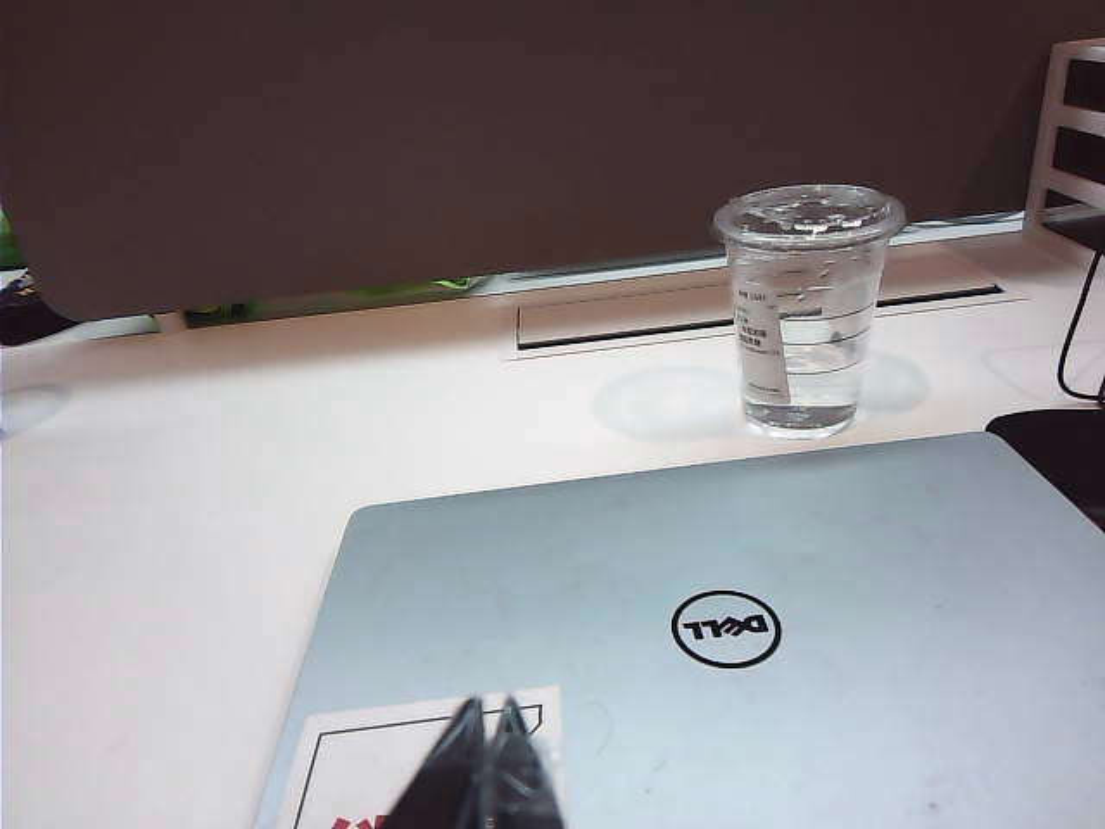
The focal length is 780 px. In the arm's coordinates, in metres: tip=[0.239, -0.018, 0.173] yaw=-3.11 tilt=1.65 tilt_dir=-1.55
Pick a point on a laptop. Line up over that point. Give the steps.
Laptop: at (776, 570)
Spot straight below the gripper: below the picture
Error right in the picture ≈ 0.078 m
Error up in the picture ≈ 0.191 m
Picture right, in the arm's axes = (cos(yaw), sin(yaw)) = (cos(-3.11), sin(-3.11)) = (-1.000, -0.032)
Picture up, in the arm's axes = (-sin(yaw), cos(yaw)) = (0.032, -1.000)
Move = error right · picture right + error up · picture up = 0.078 · (-1.000, -0.032) + 0.191 · (0.032, -1.000) = (-0.072, -0.193) m
Goal = tip + move = (0.239, -0.018) + (-0.072, -0.193) = (0.167, -0.211) m
Length of the move = √((-0.072)² + (-0.193)²) = 0.206 m
Lined up to begin with (within 0.02 m)? 0.206 ≥ 0.02, so no
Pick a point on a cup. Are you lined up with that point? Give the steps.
Cup: at (808, 311)
Spot straight below the gripper: below the picture
Error right in the picture ≈ 0.124 m
Error up in the picture ≈ 0.312 m
Picture right, in the arm's axes = (cos(yaw), sin(yaw)) = (cos(-3.11), sin(-3.11)) = (-1.000, -0.032)
Picture up, in the arm's axes = (-sin(yaw), cos(yaw)) = (0.032, -1.000)
Move = error right · picture right + error up · picture up = 0.124 · (-1.000, -0.032) + 0.312 · (0.032, -1.000) = (-0.114, -0.316) m
Goal = tip + move = (0.239, -0.018) + (-0.114, -0.316) = (0.125, -0.334) m
Length of the move = √((-0.114)² + (-0.316)²) = 0.336 m
Lined up (within 0.02 m)? 0.336 ≥ 0.02, so no
